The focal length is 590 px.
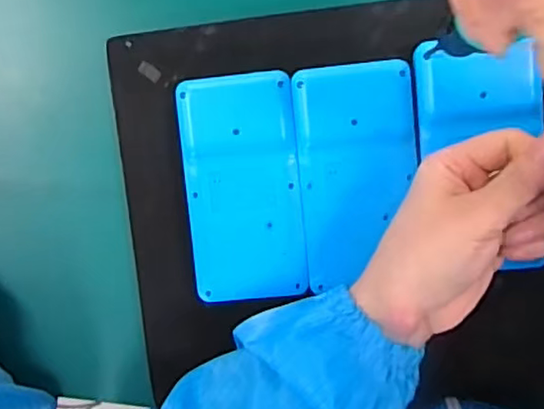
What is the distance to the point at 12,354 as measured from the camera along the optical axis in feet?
1.346

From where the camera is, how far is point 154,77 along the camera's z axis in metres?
0.368

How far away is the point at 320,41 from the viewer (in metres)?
0.363

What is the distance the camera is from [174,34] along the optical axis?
1.199 ft

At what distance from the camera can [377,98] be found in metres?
0.345

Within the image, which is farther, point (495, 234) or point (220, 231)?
point (220, 231)

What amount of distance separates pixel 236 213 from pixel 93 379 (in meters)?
0.167

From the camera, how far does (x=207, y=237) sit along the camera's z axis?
36.5 centimetres

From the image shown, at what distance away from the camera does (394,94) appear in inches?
13.61

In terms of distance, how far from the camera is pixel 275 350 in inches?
11.89

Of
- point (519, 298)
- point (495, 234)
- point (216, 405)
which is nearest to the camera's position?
point (495, 234)

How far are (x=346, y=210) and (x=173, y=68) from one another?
14.0cm

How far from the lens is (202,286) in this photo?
36.8 cm

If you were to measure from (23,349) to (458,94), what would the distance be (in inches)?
13.15

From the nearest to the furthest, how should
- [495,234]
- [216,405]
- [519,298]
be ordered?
[495,234], [216,405], [519,298]

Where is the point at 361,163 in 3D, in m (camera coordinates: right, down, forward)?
(0.053, -0.024, 0.353)

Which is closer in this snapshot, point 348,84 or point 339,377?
point 339,377

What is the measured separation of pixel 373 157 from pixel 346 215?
0.127ft

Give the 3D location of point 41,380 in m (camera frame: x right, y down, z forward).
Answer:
(-0.163, 0.125, 0.414)

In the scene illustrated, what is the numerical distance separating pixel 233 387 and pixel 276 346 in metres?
0.052

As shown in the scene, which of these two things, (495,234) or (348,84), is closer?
(495,234)

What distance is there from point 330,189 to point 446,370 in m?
0.143

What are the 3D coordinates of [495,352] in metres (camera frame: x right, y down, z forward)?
(0.140, 0.092, 0.381)
